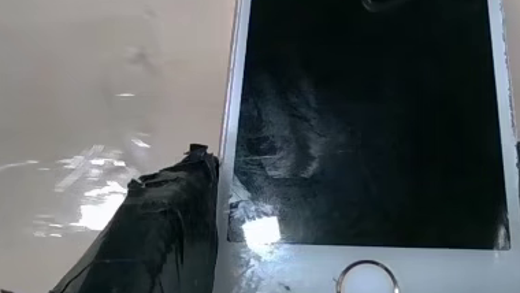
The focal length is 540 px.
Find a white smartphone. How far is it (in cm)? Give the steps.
Location: (371, 63)
Endpoints: (227, 82), (509, 88)
Size in pixels = sqrt((509 - 227)^2 + (88 - 82)^2) = 282 px
Physical size: about 5.5 cm
Distance = focal length * physical size / size in pixels = 540 * 5.5 / 282 = 10.5 cm
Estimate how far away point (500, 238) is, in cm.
9.3
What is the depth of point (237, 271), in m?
0.093
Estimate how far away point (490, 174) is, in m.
0.097
